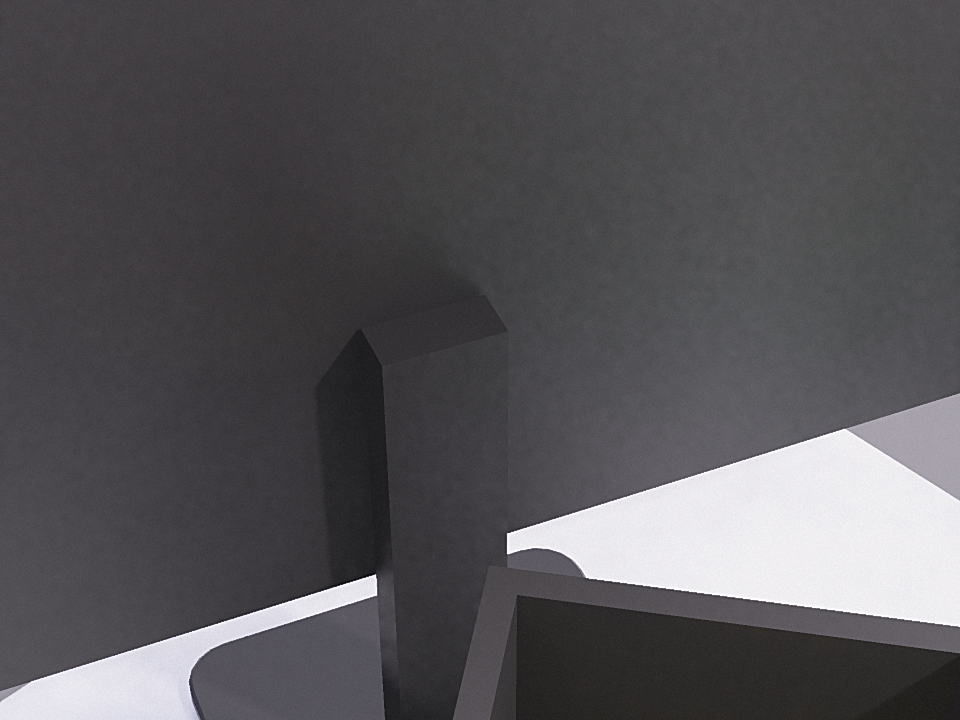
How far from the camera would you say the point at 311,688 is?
3.310 ft

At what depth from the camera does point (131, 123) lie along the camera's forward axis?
2.304 feet

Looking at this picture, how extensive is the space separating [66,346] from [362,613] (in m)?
0.338

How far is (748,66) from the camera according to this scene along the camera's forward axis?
801mm

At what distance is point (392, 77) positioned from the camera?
0.734m

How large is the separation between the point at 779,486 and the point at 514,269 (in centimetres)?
36.2

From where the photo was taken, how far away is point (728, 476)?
1134mm

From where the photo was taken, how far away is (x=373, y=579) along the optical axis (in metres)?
1.077

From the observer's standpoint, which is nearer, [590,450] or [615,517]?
[590,450]

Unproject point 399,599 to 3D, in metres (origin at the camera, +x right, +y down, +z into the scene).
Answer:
(-0.036, 0.107, 0.884)

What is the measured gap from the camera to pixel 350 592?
1.070 m

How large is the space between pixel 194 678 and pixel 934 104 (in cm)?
46.8

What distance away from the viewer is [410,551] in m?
0.867

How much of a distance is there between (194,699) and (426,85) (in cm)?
40.2

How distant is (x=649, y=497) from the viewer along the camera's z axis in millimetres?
1122

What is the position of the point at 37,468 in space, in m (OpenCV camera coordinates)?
(-0.177, 0.043, 0.787)

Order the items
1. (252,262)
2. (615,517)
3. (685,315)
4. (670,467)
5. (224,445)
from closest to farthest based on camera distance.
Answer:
1. (252,262)
2. (224,445)
3. (685,315)
4. (670,467)
5. (615,517)

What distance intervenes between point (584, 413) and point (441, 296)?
11.4 cm

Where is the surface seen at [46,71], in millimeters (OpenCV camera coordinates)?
(-149, -99, 675)

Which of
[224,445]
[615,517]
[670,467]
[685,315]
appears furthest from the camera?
[615,517]

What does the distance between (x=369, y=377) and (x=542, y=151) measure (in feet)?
0.388

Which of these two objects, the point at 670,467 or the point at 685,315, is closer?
the point at 685,315
